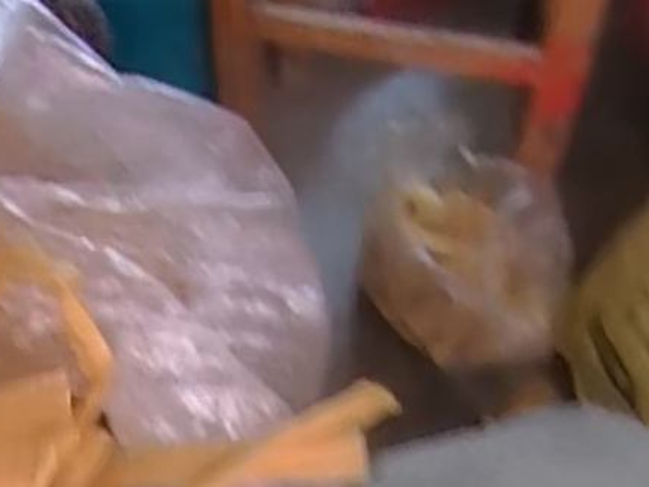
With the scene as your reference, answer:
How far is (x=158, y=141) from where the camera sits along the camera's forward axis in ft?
1.455

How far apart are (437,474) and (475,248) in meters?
0.416

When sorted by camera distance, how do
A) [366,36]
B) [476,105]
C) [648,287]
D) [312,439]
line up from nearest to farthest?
[312,439]
[648,287]
[366,36]
[476,105]

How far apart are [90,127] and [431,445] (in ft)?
0.717

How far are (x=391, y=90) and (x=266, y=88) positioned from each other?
0.503ft

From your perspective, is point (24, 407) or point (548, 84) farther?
point (548, 84)

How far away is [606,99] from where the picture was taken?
1.272 m

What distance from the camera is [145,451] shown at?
0.370 meters

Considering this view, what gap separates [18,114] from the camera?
0.420 metres

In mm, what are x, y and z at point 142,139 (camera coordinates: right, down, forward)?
(-89, -51, 441)

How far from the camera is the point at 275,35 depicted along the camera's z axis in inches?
31.26

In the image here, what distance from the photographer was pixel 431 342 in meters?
0.789

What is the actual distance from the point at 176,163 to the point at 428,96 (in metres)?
0.664

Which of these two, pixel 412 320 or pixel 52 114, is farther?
pixel 412 320

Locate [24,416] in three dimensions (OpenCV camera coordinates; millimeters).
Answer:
(-112, 64, 334)

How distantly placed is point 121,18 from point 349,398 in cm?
50.7

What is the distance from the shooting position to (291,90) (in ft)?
3.369

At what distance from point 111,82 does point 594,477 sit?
27.0 centimetres

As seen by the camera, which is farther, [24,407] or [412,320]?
[412,320]

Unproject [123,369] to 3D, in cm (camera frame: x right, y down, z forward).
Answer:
(-8.3, 5.2, 36.9)

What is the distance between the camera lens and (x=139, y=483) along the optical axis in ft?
1.188

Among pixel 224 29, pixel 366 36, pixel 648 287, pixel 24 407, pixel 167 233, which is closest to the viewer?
pixel 24 407

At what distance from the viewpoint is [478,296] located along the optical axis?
0.752m
